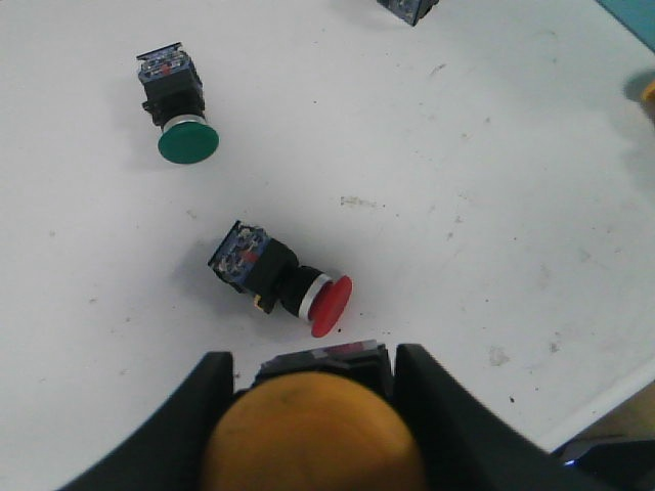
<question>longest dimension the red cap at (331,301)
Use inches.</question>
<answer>1.3 in</answer>
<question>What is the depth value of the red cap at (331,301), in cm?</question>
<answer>25.3 cm</answer>
